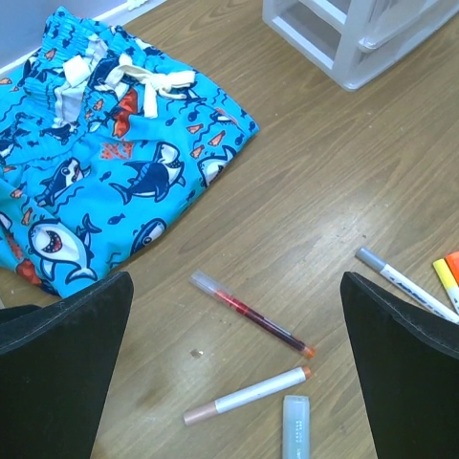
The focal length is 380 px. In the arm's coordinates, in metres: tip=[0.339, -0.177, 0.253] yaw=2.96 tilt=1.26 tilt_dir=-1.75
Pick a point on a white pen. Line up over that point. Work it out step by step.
White pen: at (370, 258)
Where the gripper would land: (243, 343)
Offset right in the picture: about 0.130 m
Offset up in the picture: about 0.083 m
Picture right, in the arm's axes = (cos(yaw), sin(yaw)) = (cos(2.96), sin(2.96)) = (-0.984, 0.181)
Picture up, in the arm's axes = (-sin(yaw), cos(yaw)) = (-0.181, -0.984)
Move = offset right * picture right + offset up * picture up = 0.130 * (-0.984, 0.181) + 0.083 * (-0.181, -0.984) = (-0.143, -0.058) m
New position = tip + move = (0.339, -0.177) + (-0.143, -0.058) = (0.196, -0.235) m
Distance to move = sqrt((-0.143)^2 + (-0.058)^2) = 0.154 m
Lined up before the move (within 0.02 m)? 0.154 >= 0.02, so no
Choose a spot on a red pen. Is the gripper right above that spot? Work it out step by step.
Red pen: at (207, 284)
Where the gripper would land: (243, 343)
Offset right in the picture: about -0.037 m
Offset up in the picture: about 0.056 m
Picture right, in the arm's axes = (cos(yaw), sin(yaw)) = (cos(2.96), sin(2.96)) = (-0.984, 0.181)
Picture up, in the arm's axes = (-sin(yaw), cos(yaw)) = (-0.181, -0.984)
Move = offset right * picture right + offset up * picture up = -0.037 * (-0.984, 0.181) + 0.056 * (-0.181, -0.984) = (0.026, -0.062) m
New position = tip + move = (0.339, -0.177) + (0.026, -0.062) = (0.365, -0.239) m
Distance to move = sqrt(0.026^2 + (-0.062)^2) = 0.067 m
Lined up (within 0.02 m)? 0.067 >= 0.02, so no
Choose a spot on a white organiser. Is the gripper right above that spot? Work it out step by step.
White organiser: at (354, 38)
Where the gripper would land: (243, 343)
Offset right in the picture: about 0.119 m
Offset up in the picture: about 0.309 m
Picture right, in the arm's axes = (cos(yaw), sin(yaw)) = (cos(2.96), sin(2.96)) = (-0.984, 0.181)
Picture up, in the arm's axes = (-sin(yaw), cos(yaw)) = (-0.181, -0.984)
Move = offset right * picture right + offset up * picture up = 0.119 * (-0.984, 0.181) + 0.309 * (-0.181, -0.984) = (-0.173, -0.283) m
New position = tip + move = (0.339, -0.177) + (-0.173, -0.283) = (0.166, -0.460) m
Distance to move = sqrt((-0.173)^2 + (-0.283)^2) = 0.332 m
Lined up (within 0.02 m)? 0.332 >= 0.02, so no
